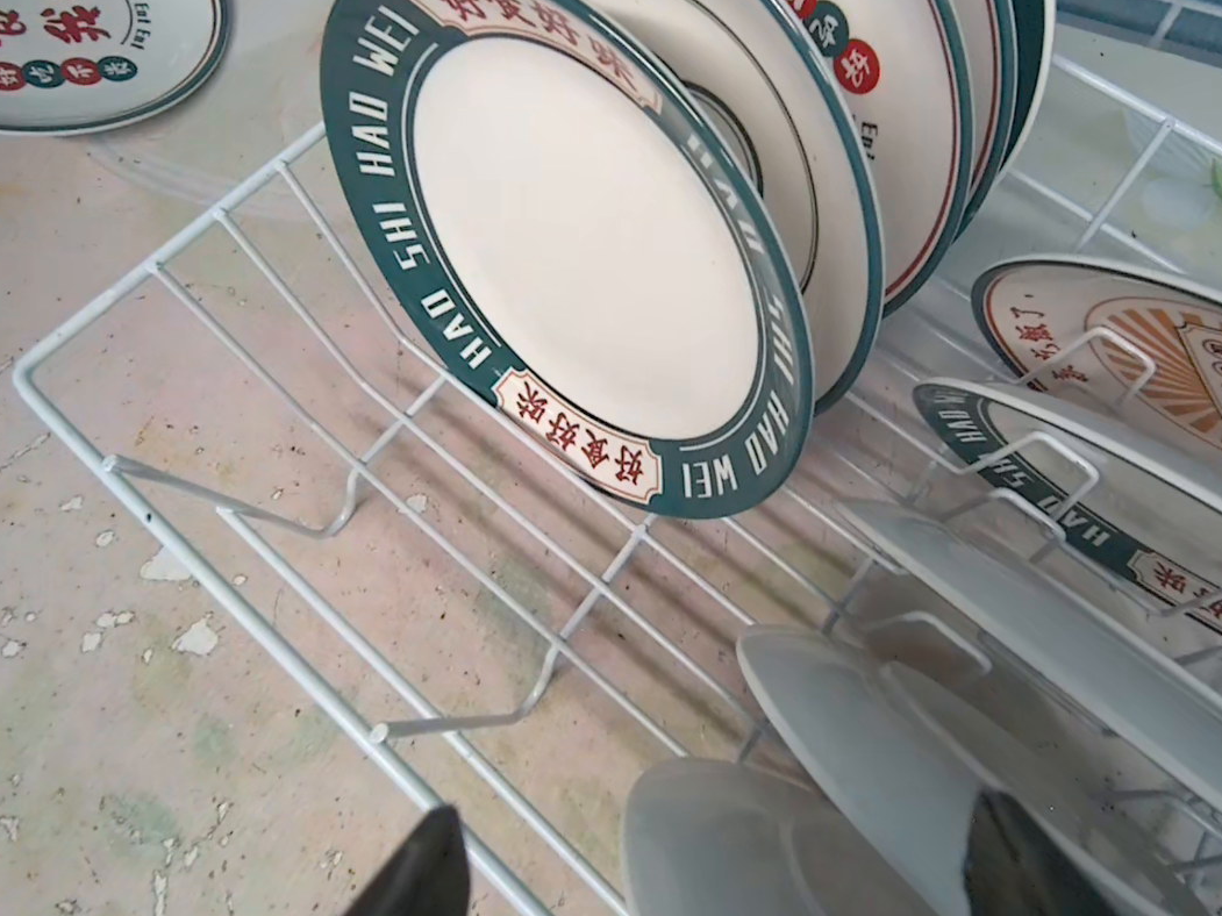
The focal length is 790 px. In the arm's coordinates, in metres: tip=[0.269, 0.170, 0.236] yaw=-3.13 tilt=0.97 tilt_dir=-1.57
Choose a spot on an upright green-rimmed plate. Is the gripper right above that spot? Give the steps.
Upright green-rimmed plate: at (578, 228)
Where the gripper would land: (690, 848)
Gap right in the image ≈ -0.041 m
Gap up in the image ≈ 0.175 m
Image right, in the arm's axes = (cos(yaw), sin(yaw)) = (cos(-3.13), sin(-3.13)) = (-1.000, -0.012)
Image up, in the arm's axes = (-sin(yaw), cos(yaw)) = (0.012, -1.000)
Move = gap right × image right + gap up × image up = -0.041 × (-1.000, -0.012) + 0.175 × (0.012, -1.000) = (0.043, -0.175) m
Goal = tip + move = (0.269, 0.170) + (0.043, -0.175) = (0.312, -0.005) m
Length of the move = √(0.043² + (-0.175)²) = 0.180 m
Lined up (within 0.02 m)? 0.180 ≥ 0.02, so no
